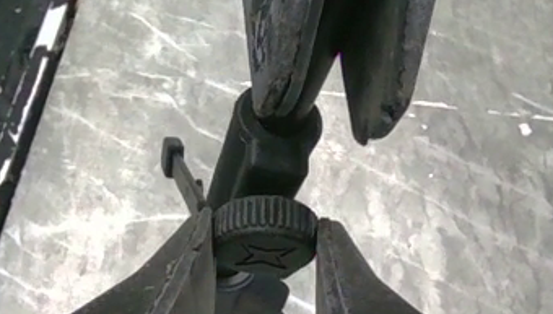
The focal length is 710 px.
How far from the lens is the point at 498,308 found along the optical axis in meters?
0.326

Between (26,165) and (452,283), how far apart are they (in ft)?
0.716

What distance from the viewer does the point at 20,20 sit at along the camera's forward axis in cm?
40.2

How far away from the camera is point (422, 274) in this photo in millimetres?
333

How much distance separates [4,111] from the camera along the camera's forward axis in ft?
1.223

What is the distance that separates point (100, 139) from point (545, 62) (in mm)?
249

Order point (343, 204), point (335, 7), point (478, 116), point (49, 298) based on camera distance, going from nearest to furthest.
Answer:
point (335, 7), point (49, 298), point (343, 204), point (478, 116)

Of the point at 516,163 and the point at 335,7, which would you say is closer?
the point at 335,7

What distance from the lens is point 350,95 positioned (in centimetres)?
12.1

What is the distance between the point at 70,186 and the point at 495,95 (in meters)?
0.229

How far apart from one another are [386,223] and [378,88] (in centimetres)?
24.0

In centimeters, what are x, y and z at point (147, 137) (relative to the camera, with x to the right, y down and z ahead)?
(-6.7, -1.0, 36.7)

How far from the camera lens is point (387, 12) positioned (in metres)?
0.109

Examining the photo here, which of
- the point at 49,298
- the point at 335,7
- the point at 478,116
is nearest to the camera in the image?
the point at 335,7

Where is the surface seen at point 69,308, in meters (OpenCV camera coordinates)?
(-0.095, 0.069, 0.324)

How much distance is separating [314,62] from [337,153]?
9.91 inches

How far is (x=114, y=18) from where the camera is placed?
1.328 feet

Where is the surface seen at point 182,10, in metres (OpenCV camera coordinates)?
(-0.054, -0.085, 0.408)

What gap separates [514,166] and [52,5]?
0.893 feet

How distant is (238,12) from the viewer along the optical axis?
40.8 centimetres

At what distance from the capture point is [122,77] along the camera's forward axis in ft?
1.264

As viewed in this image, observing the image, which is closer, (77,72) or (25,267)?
(25,267)

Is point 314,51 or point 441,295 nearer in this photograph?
point 314,51
